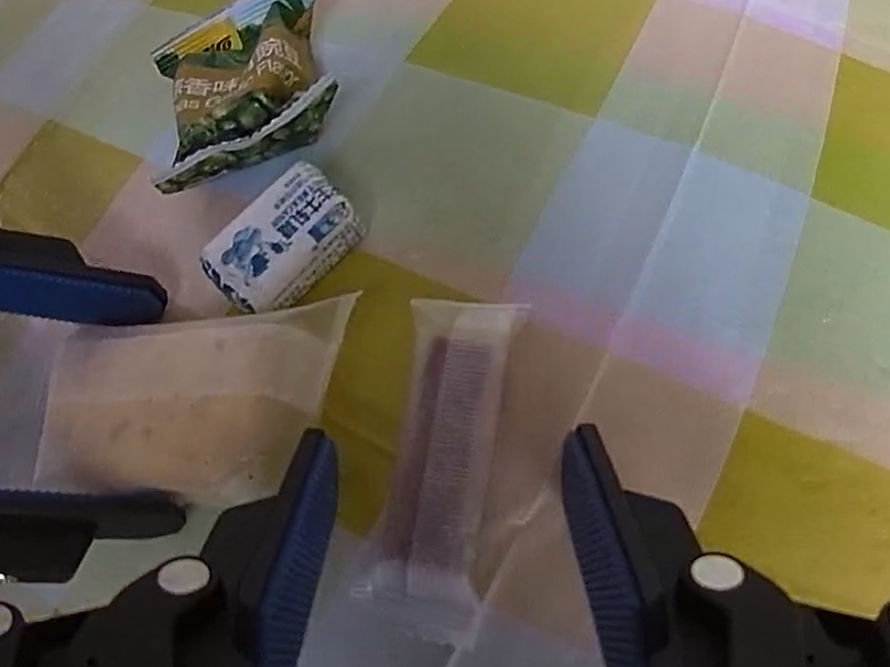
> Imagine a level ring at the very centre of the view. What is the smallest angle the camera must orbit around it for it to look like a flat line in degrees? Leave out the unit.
66
